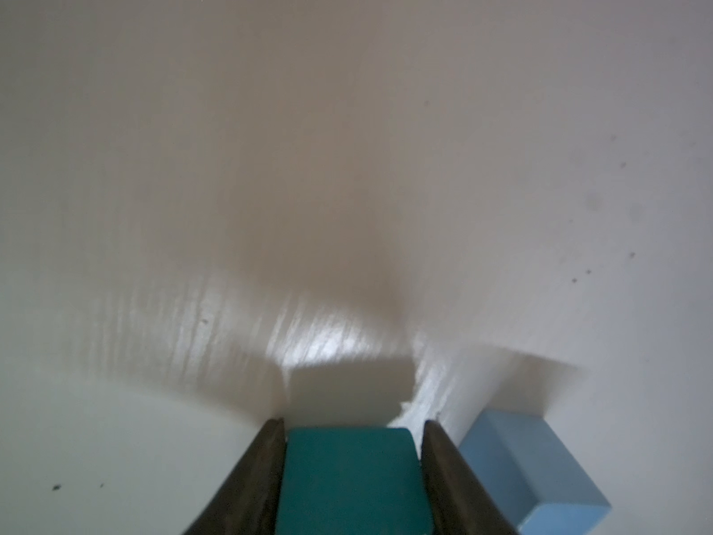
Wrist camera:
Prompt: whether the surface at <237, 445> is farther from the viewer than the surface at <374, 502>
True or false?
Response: true

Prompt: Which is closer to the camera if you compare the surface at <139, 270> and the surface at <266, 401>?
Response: the surface at <139, 270>

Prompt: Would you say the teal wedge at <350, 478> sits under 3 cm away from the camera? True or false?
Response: false

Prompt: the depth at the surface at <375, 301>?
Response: ~8.4 cm

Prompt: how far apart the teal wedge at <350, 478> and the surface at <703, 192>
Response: ~12.2 cm

